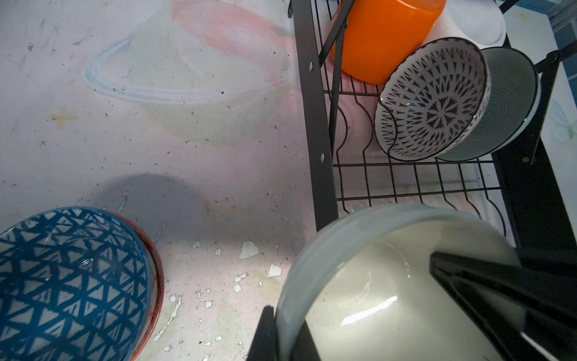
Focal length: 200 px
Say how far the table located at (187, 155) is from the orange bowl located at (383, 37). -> 242 millimetres.
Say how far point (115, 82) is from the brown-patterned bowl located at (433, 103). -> 347 millimetres.
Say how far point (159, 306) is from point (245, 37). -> 299 millimetres.
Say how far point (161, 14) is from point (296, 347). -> 352 millimetres.
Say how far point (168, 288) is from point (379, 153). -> 285 millimetres.
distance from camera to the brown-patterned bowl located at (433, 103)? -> 214 millimetres.
